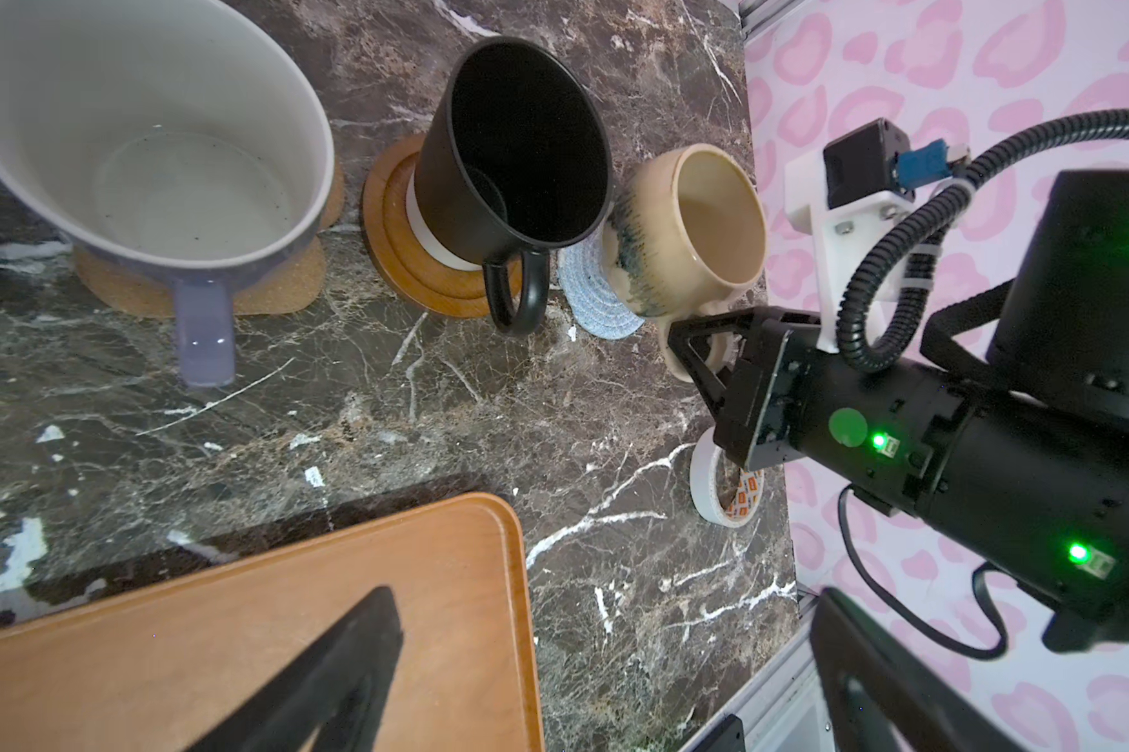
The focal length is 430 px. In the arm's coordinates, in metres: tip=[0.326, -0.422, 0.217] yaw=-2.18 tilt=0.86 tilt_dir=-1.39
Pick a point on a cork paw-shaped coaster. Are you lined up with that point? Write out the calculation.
Cork paw-shaped coaster: pixel (119, 286)
Spot straight below the gripper: (370, 490)
Offset right in the image ≈ -0.105 m
Offset up in the image ≈ 0.093 m
Image right, in the arm's axes = (cos(yaw), sin(yaw)) = (cos(-2.18), sin(-2.18)) = (-0.572, -0.820)
Image up, in the arm's axes = (-sin(yaw), cos(yaw)) = (0.820, -0.572)
Move = offset right × image right + offset up × image up = -0.105 × (-0.572, -0.820) + 0.093 × (0.820, -0.572) = (0.136, 0.033) m
Target = tip + move = (0.326, -0.422) + (0.136, 0.033) = (0.462, -0.389) m
Length of the move = √(0.136² + 0.033²) = 0.140 m
Lined up (within 0.02 m)? 0.140 ≥ 0.02, so no
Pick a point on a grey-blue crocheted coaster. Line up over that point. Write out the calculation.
Grey-blue crocheted coaster: pixel (595, 299)
Spot straight below the gripper: (370, 490)
Offset right in the image ≈ 0.154 m
Offset up in the image ≈ 0.127 m
Image right, in the arm's axes = (cos(yaw), sin(yaw)) = (cos(-2.18), sin(-2.18)) = (-0.572, -0.820)
Image up, in the arm's axes = (-sin(yaw), cos(yaw)) = (0.820, -0.572)
Move = offset right × image right + offset up × image up = 0.154 × (-0.572, -0.820) + 0.127 × (0.820, -0.572) = (0.016, -0.199) m
Target = tip + move = (0.326, -0.422) + (0.016, -0.199) = (0.342, -0.621) m
Length of the move = √(0.016² + (-0.199)²) = 0.200 m
Lined up already (within 0.02 m)? 0.200 ≥ 0.02, so no
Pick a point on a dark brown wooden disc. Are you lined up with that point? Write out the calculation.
Dark brown wooden disc: pixel (413, 259)
Spot straight below the gripper: (370, 490)
Offset right in the image ≈ 0.013 m
Offset up in the image ≈ 0.128 m
Image right, in the arm's axes = (cos(yaw), sin(yaw)) = (cos(-2.18), sin(-2.18)) = (-0.572, -0.820)
Image up, in the arm's axes = (-sin(yaw), cos(yaw)) = (0.820, -0.572)
Move = offset right × image right + offset up × image up = 0.013 × (-0.572, -0.820) + 0.128 × (0.820, -0.572) = (0.098, -0.084) m
Target = tip + move = (0.326, -0.422) + (0.098, -0.084) = (0.424, -0.506) m
Length of the move = √(0.098² + (-0.084)²) = 0.129 m
Lined up (within 0.02 m)? 0.129 ≥ 0.02, so no
